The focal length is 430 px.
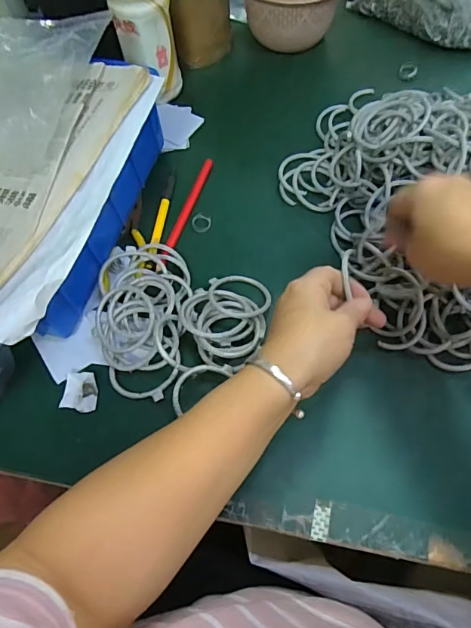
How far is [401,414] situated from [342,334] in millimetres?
120

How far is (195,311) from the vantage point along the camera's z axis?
403 mm

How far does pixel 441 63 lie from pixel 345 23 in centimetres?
14.9

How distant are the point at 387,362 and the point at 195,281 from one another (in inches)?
7.81

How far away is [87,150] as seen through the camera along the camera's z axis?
37.7 centimetres

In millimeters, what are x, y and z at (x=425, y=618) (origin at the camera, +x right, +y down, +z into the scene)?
(174, 280, 384)

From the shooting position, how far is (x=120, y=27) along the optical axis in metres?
0.479

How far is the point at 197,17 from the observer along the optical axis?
1.725ft

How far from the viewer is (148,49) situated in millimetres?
491

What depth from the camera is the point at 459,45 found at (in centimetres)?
57.1

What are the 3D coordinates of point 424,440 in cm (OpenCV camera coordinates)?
(15.8, 10.6, 35.2)

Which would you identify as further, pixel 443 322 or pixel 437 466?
pixel 443 322

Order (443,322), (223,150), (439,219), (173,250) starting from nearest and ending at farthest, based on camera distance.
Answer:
(439,219), (443,322), (173,250), (223,150)

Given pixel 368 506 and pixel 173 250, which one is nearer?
pixel 368 506

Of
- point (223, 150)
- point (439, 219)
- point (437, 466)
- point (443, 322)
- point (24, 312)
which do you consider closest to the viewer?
point (439, 219)

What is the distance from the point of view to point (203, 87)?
0.579 m

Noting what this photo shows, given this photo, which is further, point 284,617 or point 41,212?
point 41,212

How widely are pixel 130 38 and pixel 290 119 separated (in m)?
0.203

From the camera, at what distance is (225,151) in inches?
20.22

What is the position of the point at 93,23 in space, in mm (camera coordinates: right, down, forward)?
(-136, -279, 420)

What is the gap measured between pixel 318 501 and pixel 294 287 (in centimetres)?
17.2

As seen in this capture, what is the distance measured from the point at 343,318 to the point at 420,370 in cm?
12.8

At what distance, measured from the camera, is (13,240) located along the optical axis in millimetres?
342
